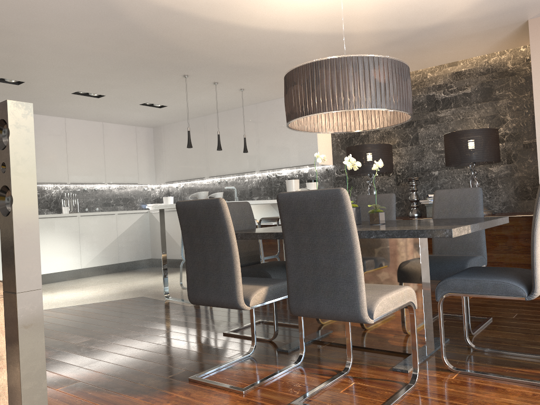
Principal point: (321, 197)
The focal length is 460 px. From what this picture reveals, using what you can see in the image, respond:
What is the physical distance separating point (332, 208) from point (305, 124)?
3.95 ft

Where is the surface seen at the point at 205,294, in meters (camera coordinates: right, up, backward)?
(-0.60, -0.50, -2.40)

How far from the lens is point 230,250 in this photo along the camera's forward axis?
7.50ft

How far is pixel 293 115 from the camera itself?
9.03ft

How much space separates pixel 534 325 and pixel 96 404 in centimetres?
269

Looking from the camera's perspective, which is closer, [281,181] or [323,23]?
[323,23]

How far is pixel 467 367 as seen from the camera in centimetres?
245

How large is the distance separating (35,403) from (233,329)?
209 cm

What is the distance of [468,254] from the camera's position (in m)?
3.39

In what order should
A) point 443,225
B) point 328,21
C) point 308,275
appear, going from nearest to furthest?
point 308,275
point 443,225
point 328,21

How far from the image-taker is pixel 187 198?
8521mm

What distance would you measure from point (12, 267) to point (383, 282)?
75.1 inches

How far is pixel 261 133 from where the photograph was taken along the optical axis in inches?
276

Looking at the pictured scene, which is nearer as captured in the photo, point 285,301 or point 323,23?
point 323,23

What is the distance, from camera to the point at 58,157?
7128mm

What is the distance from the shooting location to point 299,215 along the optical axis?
200cm

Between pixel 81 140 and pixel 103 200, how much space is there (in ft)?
3.74

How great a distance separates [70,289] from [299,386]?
483 centimetres

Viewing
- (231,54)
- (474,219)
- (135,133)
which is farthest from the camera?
(135,133)

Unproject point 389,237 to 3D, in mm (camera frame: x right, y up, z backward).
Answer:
(327, -190, -2222)

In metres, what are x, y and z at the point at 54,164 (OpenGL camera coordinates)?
(-4.06, 0.50, -7.06)

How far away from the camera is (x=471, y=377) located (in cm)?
231

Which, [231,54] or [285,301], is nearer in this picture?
[285,301]
